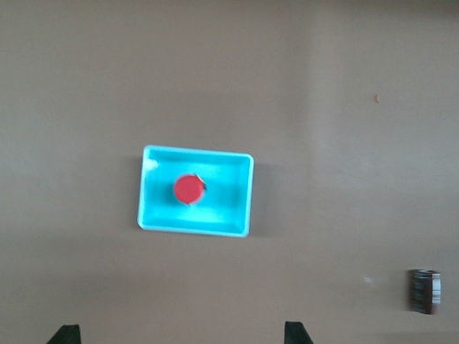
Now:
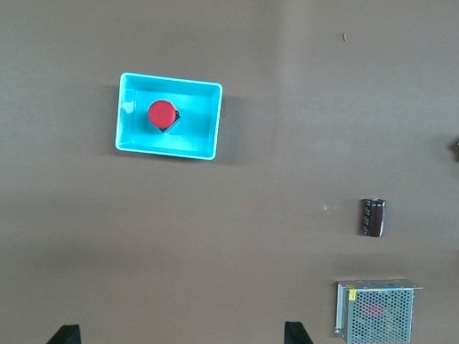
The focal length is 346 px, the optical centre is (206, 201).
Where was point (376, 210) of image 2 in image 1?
[426, 282]
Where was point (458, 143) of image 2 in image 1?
out of view
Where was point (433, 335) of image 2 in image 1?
out of view
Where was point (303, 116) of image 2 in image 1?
[338, 182]
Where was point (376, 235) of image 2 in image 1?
[429, 310]
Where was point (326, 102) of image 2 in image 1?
[362, 167]
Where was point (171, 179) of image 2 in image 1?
[197, 253]
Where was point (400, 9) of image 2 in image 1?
[434, 69]
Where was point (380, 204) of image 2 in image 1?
[430, 276]
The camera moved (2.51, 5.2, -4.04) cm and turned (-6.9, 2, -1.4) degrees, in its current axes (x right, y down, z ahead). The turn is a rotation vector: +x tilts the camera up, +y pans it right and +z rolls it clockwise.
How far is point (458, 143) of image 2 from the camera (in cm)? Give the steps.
Same point in image 1: out of view, so can't triangulate
Depth ≈ 56.6 cm
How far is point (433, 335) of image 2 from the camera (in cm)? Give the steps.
Same point in image 1: out of view, so can't triangulate
Depth ≈ 61.9 cm
